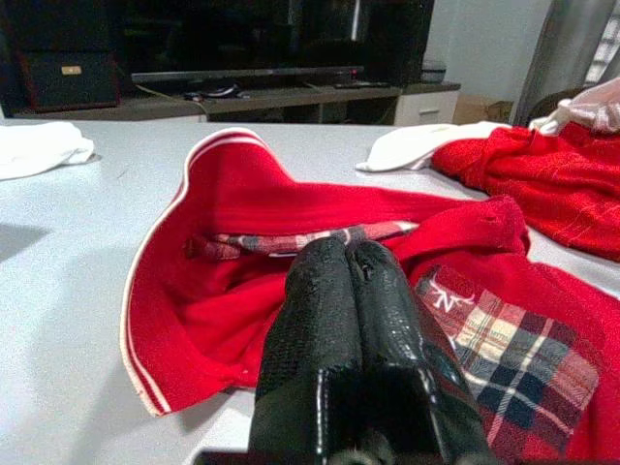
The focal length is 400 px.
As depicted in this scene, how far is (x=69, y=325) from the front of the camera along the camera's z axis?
240 mm

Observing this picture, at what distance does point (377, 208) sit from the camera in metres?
0.264

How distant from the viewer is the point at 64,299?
262 millimetres

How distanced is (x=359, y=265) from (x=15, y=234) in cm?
37.0

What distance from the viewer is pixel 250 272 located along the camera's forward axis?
24.6cm

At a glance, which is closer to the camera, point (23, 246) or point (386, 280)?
point (386, 280)

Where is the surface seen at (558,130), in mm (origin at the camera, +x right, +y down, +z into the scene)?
(347, -146, 543)

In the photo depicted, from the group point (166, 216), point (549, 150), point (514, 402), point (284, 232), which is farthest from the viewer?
point (549, 150)

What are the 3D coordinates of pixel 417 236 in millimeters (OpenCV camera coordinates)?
(59, 2, 219)

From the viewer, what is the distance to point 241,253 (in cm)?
24.3

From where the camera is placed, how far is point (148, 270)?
187 mm

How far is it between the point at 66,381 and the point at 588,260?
402 mm

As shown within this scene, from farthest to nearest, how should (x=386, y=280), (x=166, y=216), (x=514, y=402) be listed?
(x=166, y=216) > (x=514, y=402) > (x=386, y=280)

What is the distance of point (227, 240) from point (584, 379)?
19.2cm

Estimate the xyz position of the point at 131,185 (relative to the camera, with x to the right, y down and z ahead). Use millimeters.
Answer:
(-207, -56, 451)

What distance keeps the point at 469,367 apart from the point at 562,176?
1.042ft

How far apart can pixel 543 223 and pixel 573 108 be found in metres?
0.240

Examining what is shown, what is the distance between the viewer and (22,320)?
24.2 centimetres

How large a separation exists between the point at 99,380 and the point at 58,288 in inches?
4.05

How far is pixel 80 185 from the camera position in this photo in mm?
444

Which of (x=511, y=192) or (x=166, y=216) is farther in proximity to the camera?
(x=511, y=192)

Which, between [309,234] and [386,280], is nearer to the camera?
[386,280]

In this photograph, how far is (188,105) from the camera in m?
1.286
